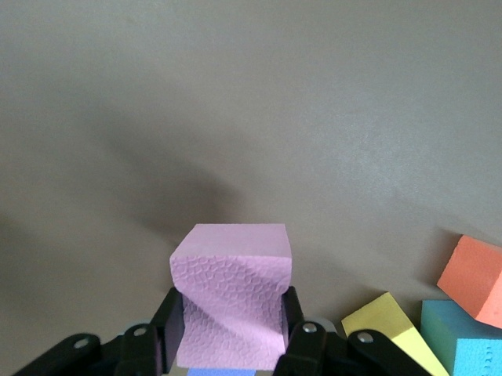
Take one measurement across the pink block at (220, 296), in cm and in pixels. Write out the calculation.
Actual size ≈ 4.6 cm
Opposite edges: (183, 296), (280, 296)
Apparent size = 280 - 183 = 97 px
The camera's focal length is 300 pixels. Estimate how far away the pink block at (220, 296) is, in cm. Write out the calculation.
Depth = focal length × actual size / apparent size = 300 × 4.6 / 97 = 14.2 cm
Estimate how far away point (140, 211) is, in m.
0.313
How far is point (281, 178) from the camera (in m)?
0.298
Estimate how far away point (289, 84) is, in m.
0.281
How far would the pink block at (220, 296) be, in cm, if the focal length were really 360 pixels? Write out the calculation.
Depth = focal length × actual size / apparent size = 360 × 4.6 / 97 = 17.1 cm
